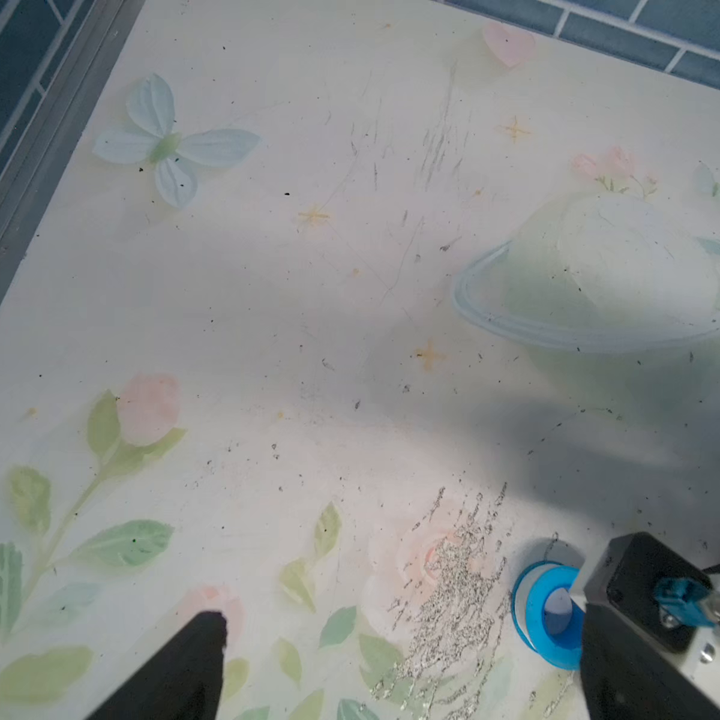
- is the gripper right of the blue spool seen at 548,613
True or false?
- false
- Would the blue spool seen at 548,613 remain out ahead of the end effector after it moves 5 cm forward? True or false?
- true
